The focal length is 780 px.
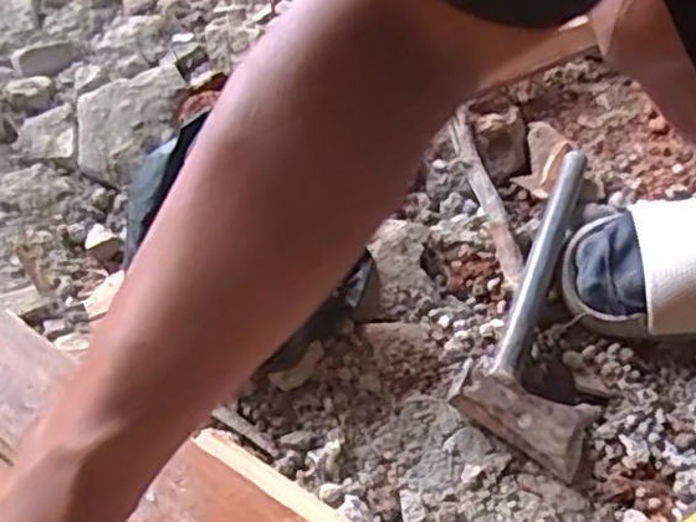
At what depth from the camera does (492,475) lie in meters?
0.504

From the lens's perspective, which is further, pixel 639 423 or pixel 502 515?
pixel 639 423

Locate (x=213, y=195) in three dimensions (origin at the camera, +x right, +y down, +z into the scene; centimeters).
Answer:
(-4.5, -2.2, 26.2)

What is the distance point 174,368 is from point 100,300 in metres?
0.353

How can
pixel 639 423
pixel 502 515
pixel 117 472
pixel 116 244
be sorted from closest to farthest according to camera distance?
pixel 117 472, pixel 502 515, pixel 639 423, pixel 116 244

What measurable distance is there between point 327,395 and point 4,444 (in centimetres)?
20.5

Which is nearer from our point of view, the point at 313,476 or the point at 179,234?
the point at 179,234

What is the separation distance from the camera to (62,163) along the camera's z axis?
668mm

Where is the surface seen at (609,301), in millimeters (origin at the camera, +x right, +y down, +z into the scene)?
(195, 30, 585)

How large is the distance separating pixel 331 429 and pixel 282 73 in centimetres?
32.0

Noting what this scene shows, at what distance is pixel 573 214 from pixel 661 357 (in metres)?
0.130

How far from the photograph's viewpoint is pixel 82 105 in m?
0.687

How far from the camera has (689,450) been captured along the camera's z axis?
55.2 centimetres

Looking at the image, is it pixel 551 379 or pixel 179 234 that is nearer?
pixel 179 234

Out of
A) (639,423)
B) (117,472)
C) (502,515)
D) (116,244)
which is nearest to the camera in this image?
(117,472)

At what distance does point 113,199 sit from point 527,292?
349 mm

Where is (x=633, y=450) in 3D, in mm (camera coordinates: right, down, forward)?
(197, 131, 543)

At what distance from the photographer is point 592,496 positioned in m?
0.515

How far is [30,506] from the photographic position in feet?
0.824

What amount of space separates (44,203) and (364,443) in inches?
13.36

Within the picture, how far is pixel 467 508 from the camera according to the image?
0.491 meters

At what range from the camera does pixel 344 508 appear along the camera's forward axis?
48.0 centimetres

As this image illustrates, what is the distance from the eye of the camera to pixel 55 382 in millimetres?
436
